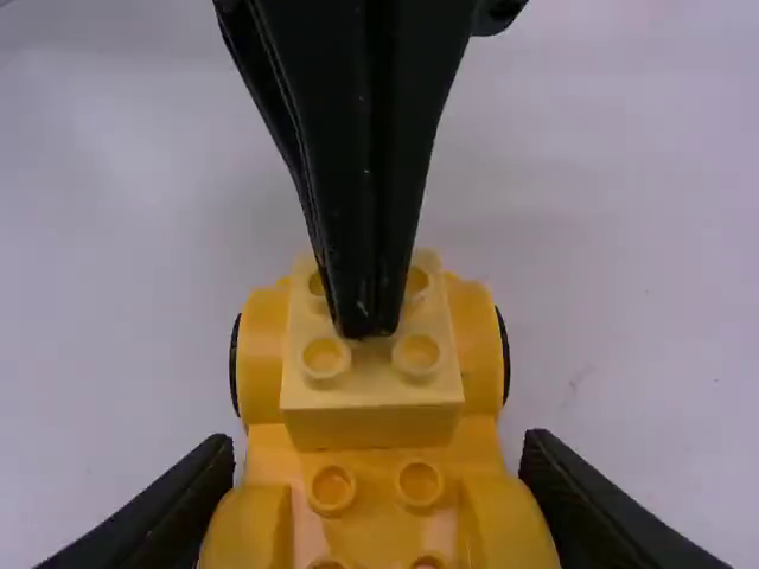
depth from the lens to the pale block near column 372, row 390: Approx. 7.9 cm.
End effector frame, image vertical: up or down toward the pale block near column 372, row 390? Up.
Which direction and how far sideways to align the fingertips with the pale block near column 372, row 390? Left: 0.2 cm.
